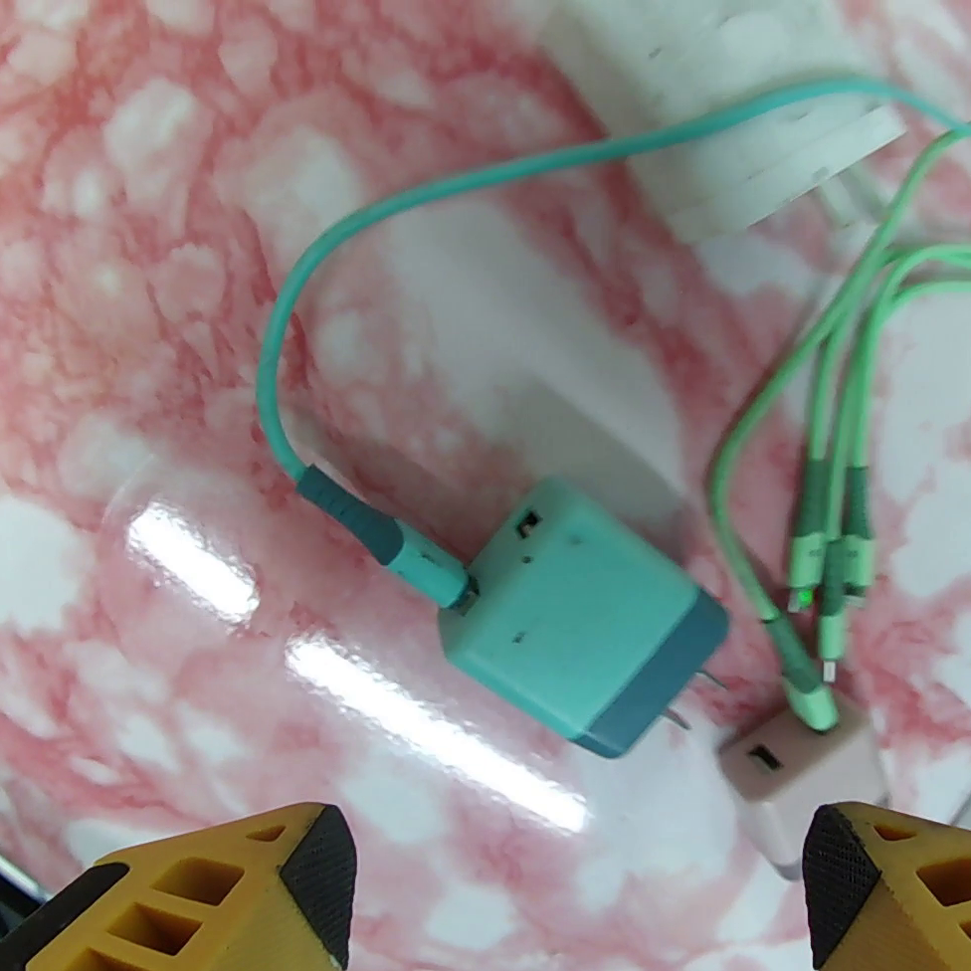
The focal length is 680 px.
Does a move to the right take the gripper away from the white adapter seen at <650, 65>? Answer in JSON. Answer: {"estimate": false}
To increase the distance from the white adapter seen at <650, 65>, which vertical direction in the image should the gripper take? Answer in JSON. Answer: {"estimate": "down"}
